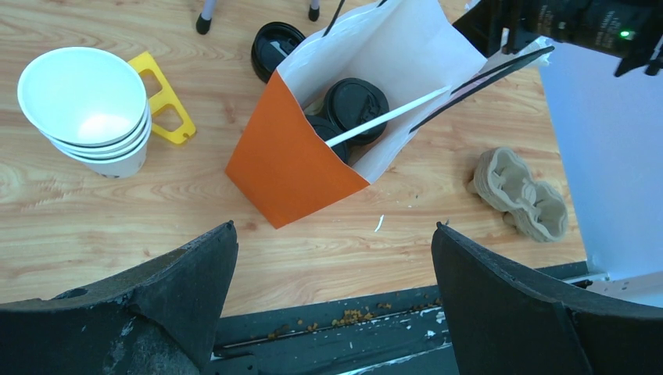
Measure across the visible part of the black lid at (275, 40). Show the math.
Real span ≈ 8.8 cm
Edges: (253, 66), (290, 25)
Span in the image = √((290 − 253)² + (66 − 25)²) = 55 px
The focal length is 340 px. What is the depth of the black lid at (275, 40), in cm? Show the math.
Distance = focal length × real span ÷ span in the image = 340 × 8.8 ÷ 55 = 54.4 cm
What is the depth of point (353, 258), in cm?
52.7
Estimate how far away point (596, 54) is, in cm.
79.6
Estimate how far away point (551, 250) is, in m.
0.728
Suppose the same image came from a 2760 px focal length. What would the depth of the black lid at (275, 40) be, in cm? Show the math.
Distance = focal length × real span ÷ span in the image = 2760 × 8.8 ÷ 55 = 441.6 cm
